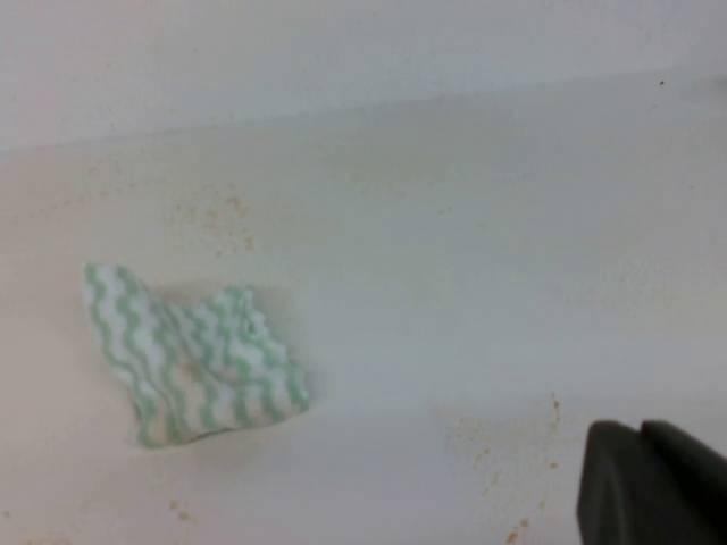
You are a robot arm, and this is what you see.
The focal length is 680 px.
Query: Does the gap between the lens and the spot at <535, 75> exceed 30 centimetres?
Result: yes
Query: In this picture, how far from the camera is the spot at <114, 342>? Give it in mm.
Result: 317 millimetres
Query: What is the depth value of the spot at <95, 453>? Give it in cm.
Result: 32.0 centimetres
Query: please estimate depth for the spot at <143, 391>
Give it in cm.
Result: 31.6 centimetres
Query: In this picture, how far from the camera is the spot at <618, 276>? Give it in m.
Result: 0.370 metres
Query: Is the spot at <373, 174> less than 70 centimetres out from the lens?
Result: yes
